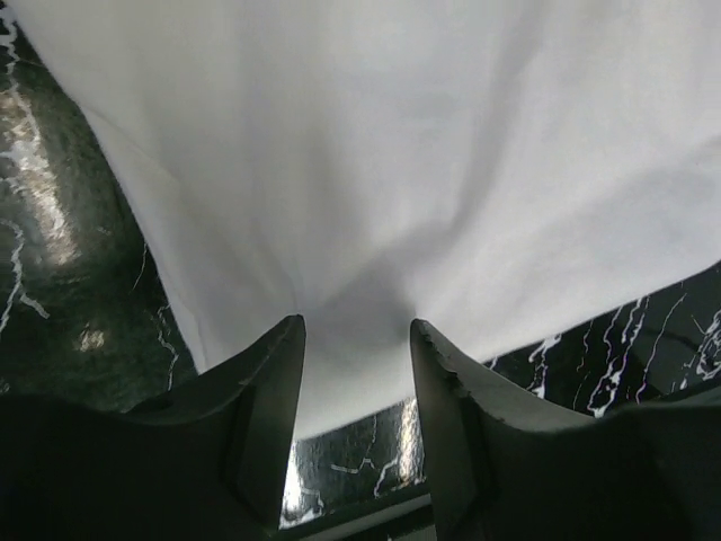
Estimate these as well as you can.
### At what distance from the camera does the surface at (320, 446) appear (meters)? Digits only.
0.21

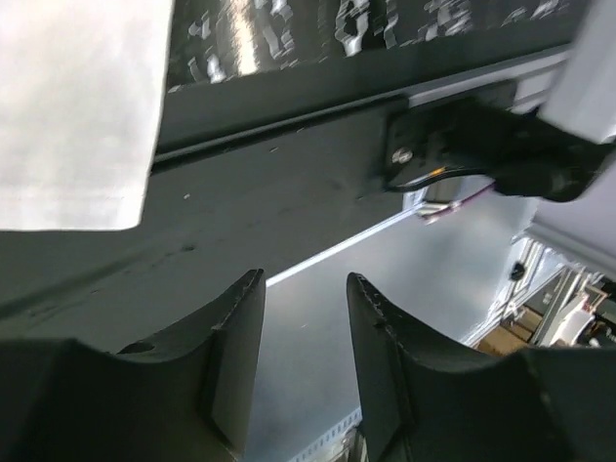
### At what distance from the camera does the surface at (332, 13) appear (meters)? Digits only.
0.24

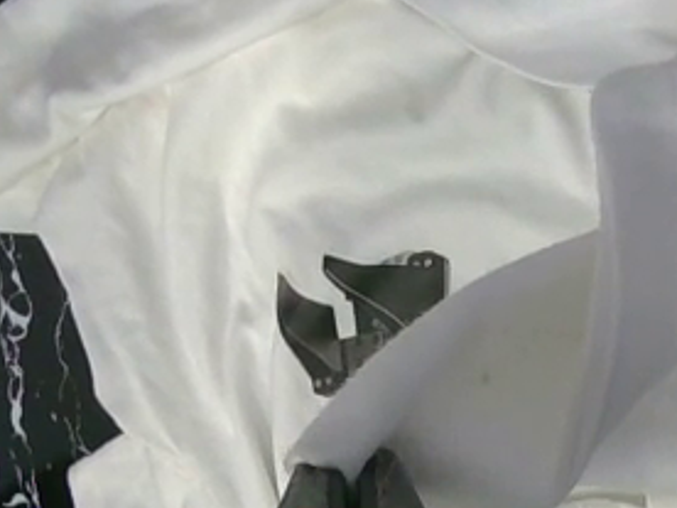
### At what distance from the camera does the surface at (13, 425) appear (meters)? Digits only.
0.51

